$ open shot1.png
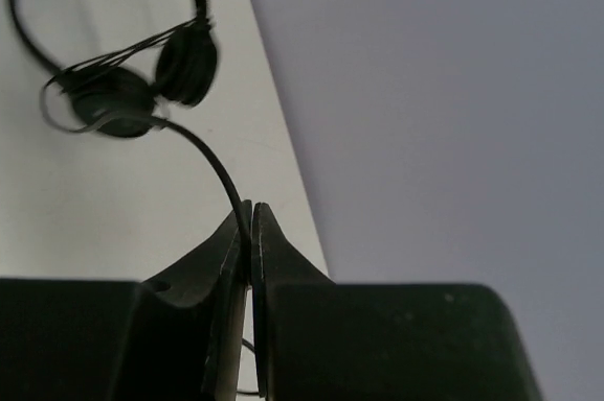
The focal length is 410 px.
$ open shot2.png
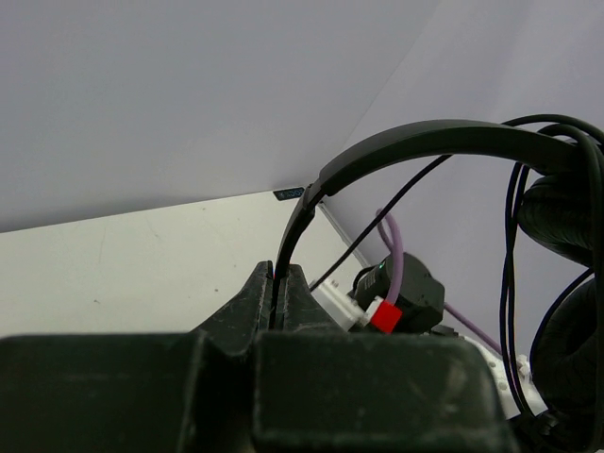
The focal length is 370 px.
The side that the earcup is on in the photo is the right.
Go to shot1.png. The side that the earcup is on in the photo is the left.
